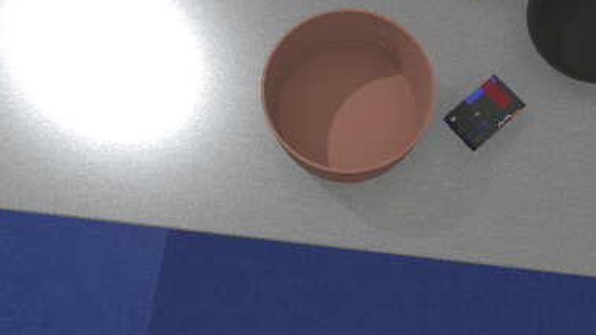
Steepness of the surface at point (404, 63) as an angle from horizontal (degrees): 85 degrees
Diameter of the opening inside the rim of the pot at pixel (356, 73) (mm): 180 mm
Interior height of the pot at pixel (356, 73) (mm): 89 mm
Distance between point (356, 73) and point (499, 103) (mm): 180 mm
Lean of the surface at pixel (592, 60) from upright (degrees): 90 degrees
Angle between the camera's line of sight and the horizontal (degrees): 78 degrees
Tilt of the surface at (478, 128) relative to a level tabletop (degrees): 0 degrees
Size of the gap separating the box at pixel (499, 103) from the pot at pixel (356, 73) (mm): 29 mm
